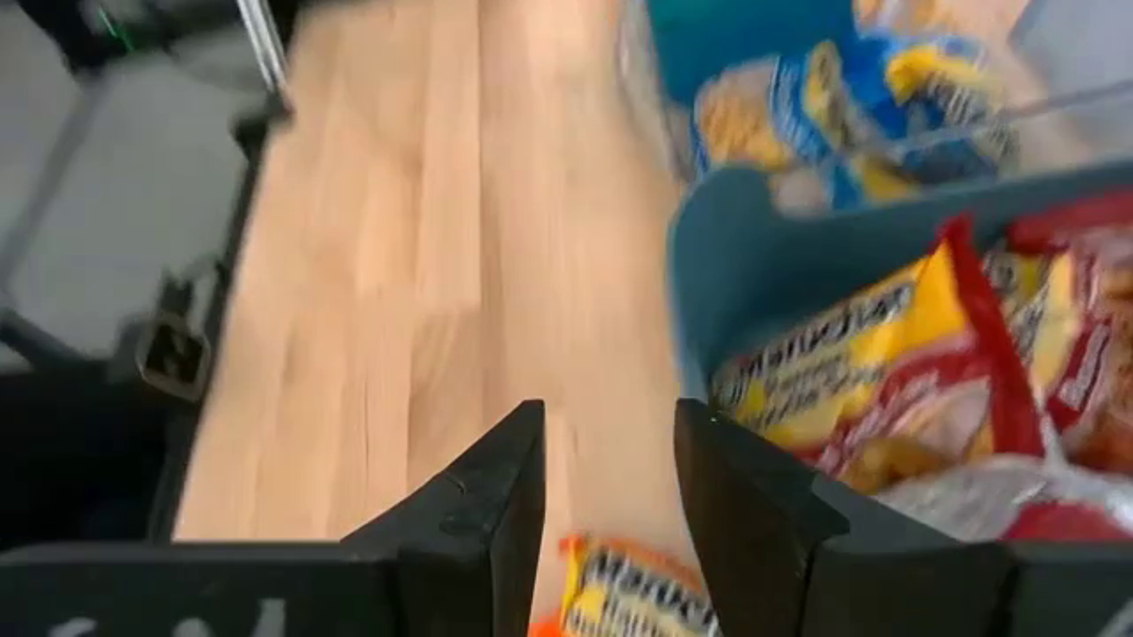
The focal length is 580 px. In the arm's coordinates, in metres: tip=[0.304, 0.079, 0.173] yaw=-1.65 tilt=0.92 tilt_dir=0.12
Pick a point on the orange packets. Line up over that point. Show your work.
Orange packets: at (620, 593)
Spot straight below the gripper: (679, 555)
Gap right in the picture ≈ -0.025 m
Gap up in the picture ≈ -0.015 m
Picture right, in the arm's axes = (cos(yaw), sin(yaw)) = (cos(-1.65), sin(-1.65)) = (-0.079, -0.997)
Picture up, in the arm's axes = (-sin(yaw), cos(yaw)) = (0.997, -0.079)
Move = gap right × picture right + gap up × picture up = -0.025 × (-0.079, -0.997) + (-0.015) × (0.997, -0.079) = (-0.013, 0.026) m
New position = tip + move = (0.304, 0.079) + (-0.013, 0.026) = (0.291, 0.105) m
Distance to move = √((-0.013)² + 0.026²) = 0.029 m
Lined up to begin with (within 0.02 m)? 0.029 ≥ 0.02, so no
